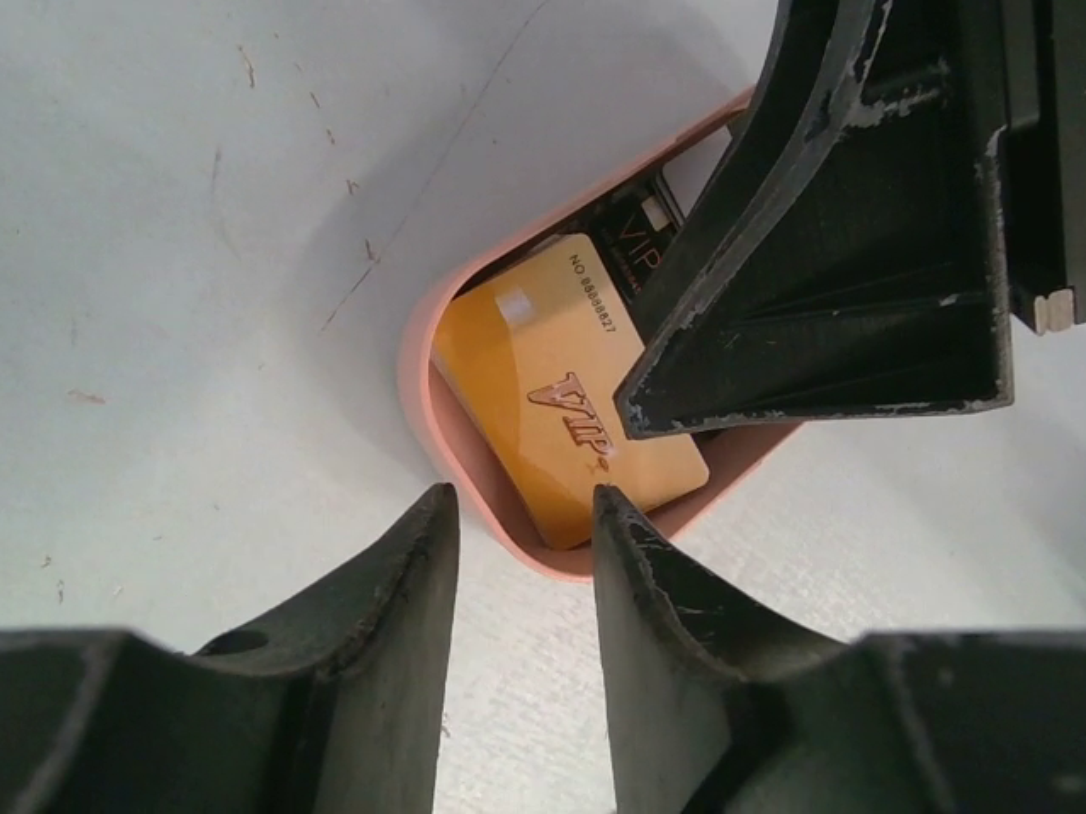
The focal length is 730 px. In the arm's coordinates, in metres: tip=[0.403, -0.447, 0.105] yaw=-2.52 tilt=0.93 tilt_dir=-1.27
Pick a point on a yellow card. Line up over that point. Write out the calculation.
Yellow card: pixel (539, 345)
Going straight down, the gripper lands at: (439, 467)
Error right in the image ≈ 0.029 m
Error up in the image ≈ 0.035 m
Image right, in the arm's axes = (cos(yaw), sin(yaw)) = (cos(-2.52), sin(-2.52)) = (-0.813, -0.582)
Image up, in the arm's axes = (-sin(yaw), cos(yaw)) = (0.582, -0.813)
Move = error right · image right + error up · image up = 0.029 · (-0.813, -0.582) + 0.035 · (0.582, -0.813) = (-0.003, -0.045) m
New position = tip + move = (0.403, -0.447) + (-0.003, -0.045) = (0.400, -0.492) m
Length of the move = √((-0.003)² + (-0.045)²) = 0.045 m
Lined up before moving (within 0.02 m)? 0.045 ≥ 0.02, so no
